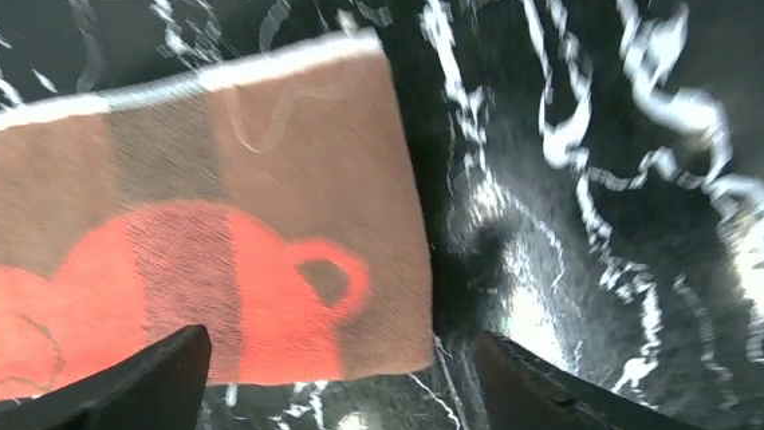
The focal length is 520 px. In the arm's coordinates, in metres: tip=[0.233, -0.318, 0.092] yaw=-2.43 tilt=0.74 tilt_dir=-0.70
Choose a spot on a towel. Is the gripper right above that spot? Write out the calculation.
Towel: pixel (235, 197)
Spot straight below the gripper: (366, 306)
Offset right in the image ≈ -0.055 m
Offset up in the image ≈ 0.043 m
Image right, in the arm's axes = (cos(yaw), sin(yaw)) = (cos(-2.43), sin(-2.43)) = (-0.757, -0.653)
Image up, in the arm's axes = (-sin(yaw), cos(yaw)) = (0.653, -0.757)
Move = offset right * image right + offset up * image up = -0.055 * (-0.757, -0.653) + 0.043 * (0.653, -0.757) = (0.070, 0.003) m
Target = tip + move = (0.233, -0.318) + (0.070, 0.003) = (0.303, -0.315) m
Length of the move = sqrt(0.070^2 + 0.003^2) = 0.070 m
Lined up (within 0.02 m)? 0.070 >= 0.02, so no
